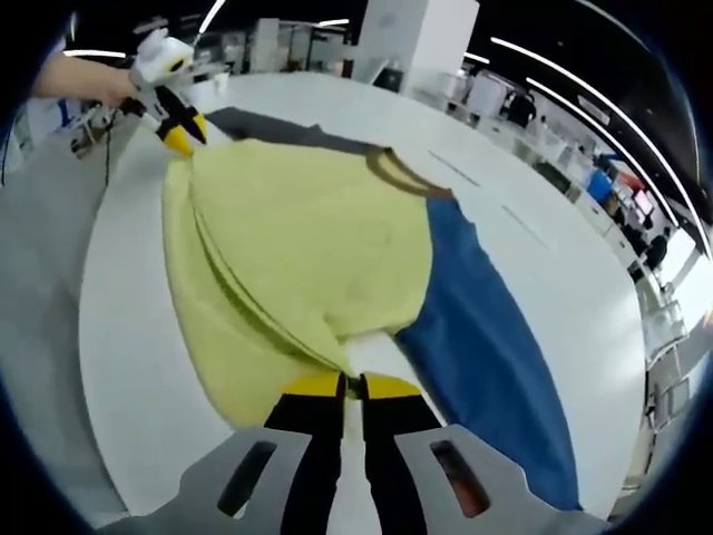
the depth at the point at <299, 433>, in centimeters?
Around 6.1 cm.
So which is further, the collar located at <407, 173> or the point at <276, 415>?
The collar located at <407, 173>.
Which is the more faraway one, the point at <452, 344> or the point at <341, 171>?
The point at <341, 171>.
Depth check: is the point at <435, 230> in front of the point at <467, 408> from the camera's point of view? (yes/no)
No.
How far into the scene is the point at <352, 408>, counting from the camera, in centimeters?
Around 12.1 cm.
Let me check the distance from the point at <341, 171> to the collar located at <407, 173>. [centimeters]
Around 9.6 cm.
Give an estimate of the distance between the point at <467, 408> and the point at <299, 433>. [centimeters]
Around 12.1 cm.
